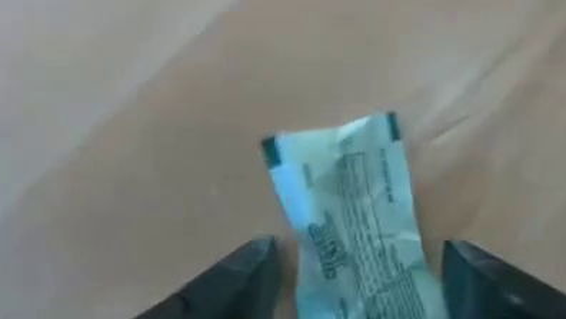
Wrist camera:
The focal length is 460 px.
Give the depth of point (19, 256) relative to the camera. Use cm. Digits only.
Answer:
10.5
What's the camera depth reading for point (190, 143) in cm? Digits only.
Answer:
10.6
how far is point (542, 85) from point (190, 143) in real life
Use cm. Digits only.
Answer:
8.5
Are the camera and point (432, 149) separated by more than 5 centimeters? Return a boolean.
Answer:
True
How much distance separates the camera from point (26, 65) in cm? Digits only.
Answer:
10.5
